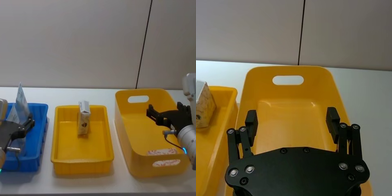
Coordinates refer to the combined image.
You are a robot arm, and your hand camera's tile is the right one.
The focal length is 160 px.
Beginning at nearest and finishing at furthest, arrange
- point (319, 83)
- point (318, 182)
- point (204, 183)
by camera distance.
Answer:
point (318, 182) → point (204, 183) → point (319, 83)

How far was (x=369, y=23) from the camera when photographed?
47.3 cm

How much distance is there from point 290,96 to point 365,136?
0.223m

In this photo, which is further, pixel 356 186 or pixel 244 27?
pixel 244 27

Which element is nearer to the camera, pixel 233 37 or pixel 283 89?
pixel 283 89

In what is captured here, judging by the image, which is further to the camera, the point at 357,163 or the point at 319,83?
the point at 319,83

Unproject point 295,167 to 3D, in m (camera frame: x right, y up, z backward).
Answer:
(0.001, -0.047, -0.107)

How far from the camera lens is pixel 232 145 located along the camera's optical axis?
0.466 ft

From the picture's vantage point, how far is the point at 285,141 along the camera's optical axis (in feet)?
1.267

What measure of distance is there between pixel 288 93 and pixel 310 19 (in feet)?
0.738

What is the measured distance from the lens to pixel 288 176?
102mm

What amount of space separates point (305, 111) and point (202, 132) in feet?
0.878

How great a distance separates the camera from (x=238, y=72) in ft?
1.796

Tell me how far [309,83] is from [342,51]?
0.208m

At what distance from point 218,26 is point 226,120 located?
32.5 centimetres

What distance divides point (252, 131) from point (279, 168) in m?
0.062

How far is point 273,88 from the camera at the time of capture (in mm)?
437

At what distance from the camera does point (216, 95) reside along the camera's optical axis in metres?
0.397

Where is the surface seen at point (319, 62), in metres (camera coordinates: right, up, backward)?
(0.091, 0.131, -0.592)

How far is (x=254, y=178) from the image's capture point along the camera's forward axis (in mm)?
101

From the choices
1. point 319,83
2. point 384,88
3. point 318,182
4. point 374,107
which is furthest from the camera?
point 384,88

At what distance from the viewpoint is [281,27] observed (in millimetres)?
487

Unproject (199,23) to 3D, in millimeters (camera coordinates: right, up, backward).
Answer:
(-291, 232, -476)
